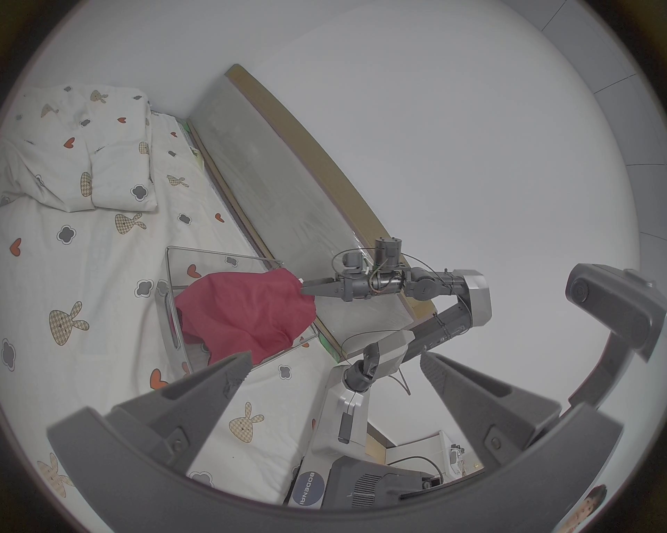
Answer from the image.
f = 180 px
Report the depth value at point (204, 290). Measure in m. Approx. 0.288 m
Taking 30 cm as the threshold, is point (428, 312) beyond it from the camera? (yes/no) Yes
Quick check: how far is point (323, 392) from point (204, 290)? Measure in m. Approx. 0.476 m
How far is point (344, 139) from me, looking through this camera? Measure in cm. Approx. 64.6 cm
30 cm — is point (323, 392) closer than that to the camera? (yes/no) No
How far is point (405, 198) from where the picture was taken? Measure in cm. Approx. 64.3 cm
